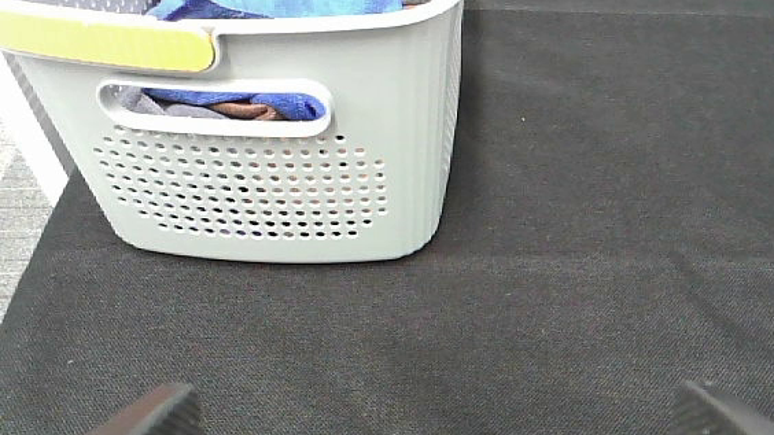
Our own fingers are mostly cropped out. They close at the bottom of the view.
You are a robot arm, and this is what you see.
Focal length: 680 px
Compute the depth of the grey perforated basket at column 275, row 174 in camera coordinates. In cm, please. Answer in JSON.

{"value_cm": 39.7}

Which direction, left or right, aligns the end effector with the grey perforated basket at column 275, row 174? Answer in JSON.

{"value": "left"}

